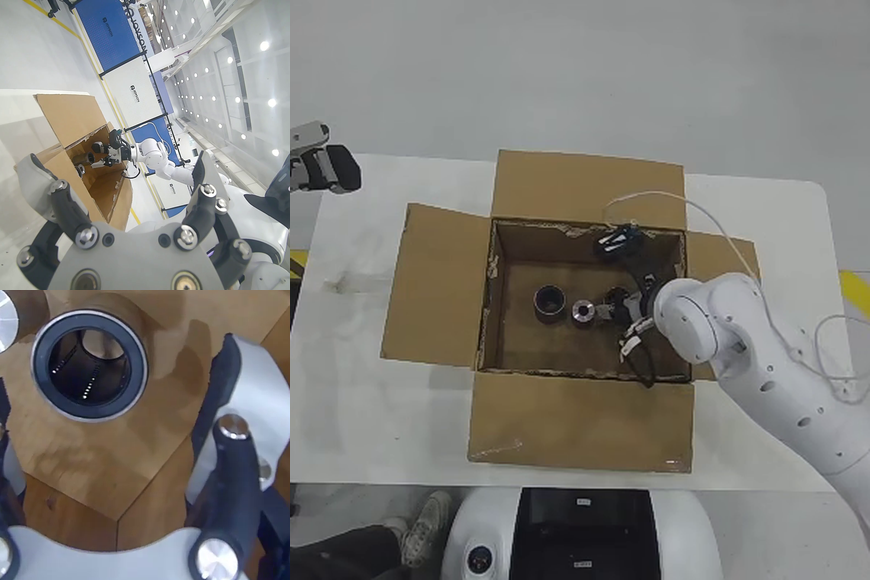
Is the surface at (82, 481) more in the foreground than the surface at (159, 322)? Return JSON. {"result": false}
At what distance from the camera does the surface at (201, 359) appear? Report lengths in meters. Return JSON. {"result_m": 0.192}
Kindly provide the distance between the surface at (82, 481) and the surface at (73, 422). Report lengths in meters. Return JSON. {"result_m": 0.051}
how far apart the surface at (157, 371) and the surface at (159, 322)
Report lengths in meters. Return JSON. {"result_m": 0.033}
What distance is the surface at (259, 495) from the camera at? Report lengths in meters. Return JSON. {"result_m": 0.079}
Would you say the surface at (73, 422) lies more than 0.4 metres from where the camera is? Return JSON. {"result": false}
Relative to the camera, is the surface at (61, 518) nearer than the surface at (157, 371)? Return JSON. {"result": false}
